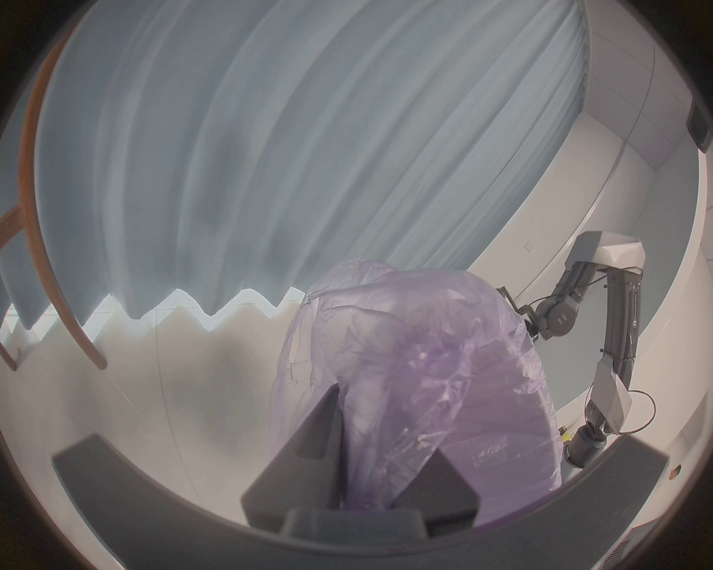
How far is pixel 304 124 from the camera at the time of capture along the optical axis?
0.975 feet

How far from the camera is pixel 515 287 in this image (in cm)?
152.0

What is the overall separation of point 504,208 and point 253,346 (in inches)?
65.35

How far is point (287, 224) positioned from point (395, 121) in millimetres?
352

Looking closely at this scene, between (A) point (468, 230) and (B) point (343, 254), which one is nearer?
(B) point (343, 254)

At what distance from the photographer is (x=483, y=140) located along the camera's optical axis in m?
0.515

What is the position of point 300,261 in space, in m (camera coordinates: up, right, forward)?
(0.066, -0.152, 0.507)

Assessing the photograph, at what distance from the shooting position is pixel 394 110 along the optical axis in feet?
1.032

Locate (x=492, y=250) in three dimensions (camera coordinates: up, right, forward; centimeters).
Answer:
(33.8, 129.8, 160.2)

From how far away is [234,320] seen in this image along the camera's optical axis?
53.9 cm

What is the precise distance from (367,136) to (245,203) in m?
0.293

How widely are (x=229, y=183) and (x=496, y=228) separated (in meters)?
1.774

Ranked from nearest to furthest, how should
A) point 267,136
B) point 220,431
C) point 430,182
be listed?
point 267,136
point 220,431
point 430,182

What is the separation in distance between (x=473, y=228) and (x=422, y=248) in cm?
47.4

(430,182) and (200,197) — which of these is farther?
(430,182)

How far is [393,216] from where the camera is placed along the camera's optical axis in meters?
0.615

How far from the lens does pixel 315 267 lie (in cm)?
62.6

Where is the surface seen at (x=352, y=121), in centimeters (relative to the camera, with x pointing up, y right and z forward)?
(34.8, -0.9, 33.2)

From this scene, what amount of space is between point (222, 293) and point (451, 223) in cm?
99.0

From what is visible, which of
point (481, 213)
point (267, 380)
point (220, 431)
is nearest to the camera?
point (220, 431)

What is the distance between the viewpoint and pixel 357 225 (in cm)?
57.9

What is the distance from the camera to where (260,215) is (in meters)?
0.398

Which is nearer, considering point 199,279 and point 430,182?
point 199,279
